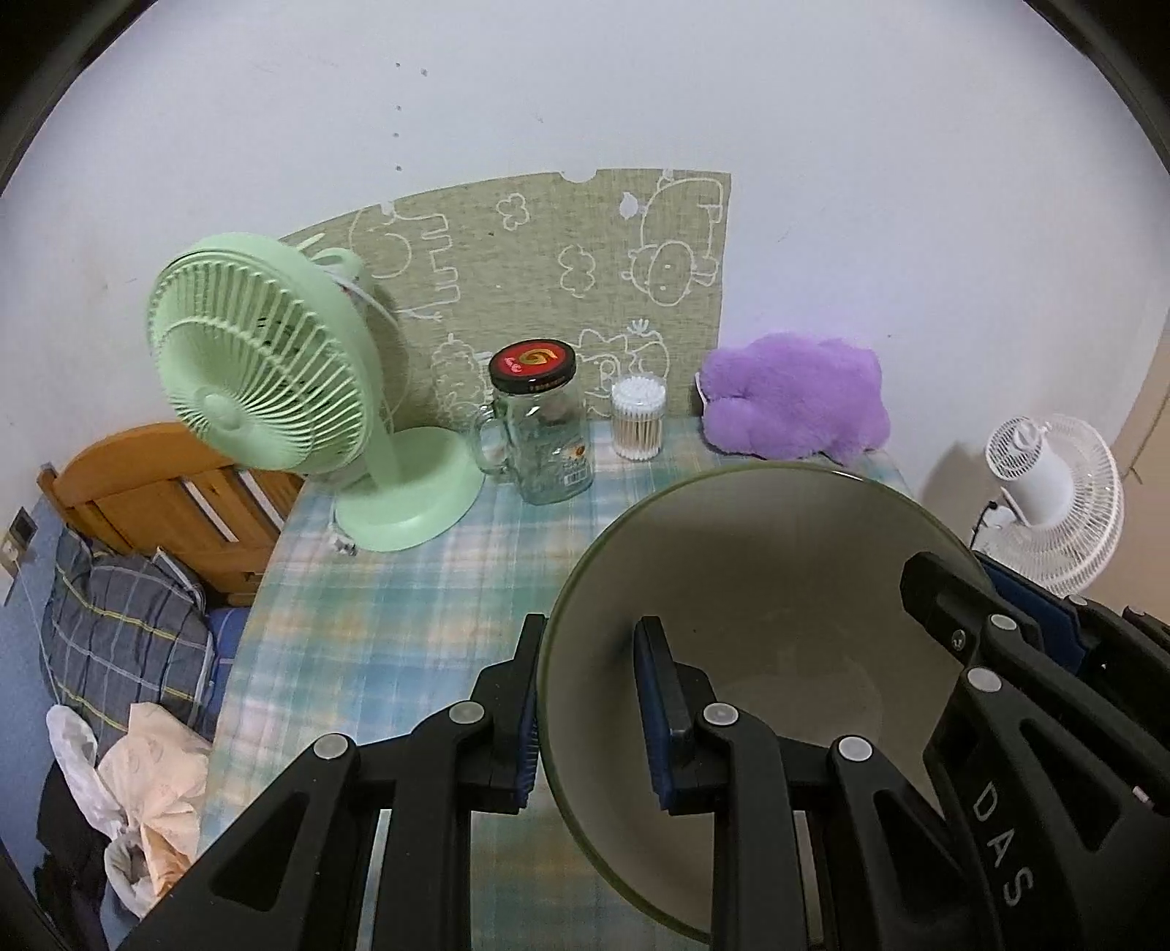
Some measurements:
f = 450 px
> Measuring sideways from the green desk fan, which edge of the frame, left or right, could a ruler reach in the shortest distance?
left
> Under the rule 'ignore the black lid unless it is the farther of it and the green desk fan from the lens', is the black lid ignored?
no
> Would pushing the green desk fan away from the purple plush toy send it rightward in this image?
no
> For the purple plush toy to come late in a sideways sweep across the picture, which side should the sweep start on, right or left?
left
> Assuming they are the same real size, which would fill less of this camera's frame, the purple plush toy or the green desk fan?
the purple plush toy
